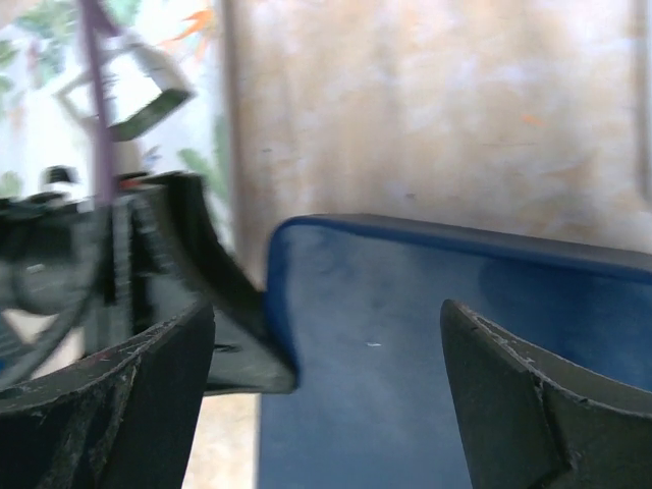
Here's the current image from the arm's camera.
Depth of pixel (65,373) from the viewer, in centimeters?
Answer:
8.7 cm
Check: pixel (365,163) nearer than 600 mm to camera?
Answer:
Yes
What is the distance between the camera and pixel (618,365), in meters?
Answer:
0.146 m
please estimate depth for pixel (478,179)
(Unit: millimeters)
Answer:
233 mm
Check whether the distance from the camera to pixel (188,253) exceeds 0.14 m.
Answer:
Yes
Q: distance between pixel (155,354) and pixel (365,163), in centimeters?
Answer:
19.8 cm
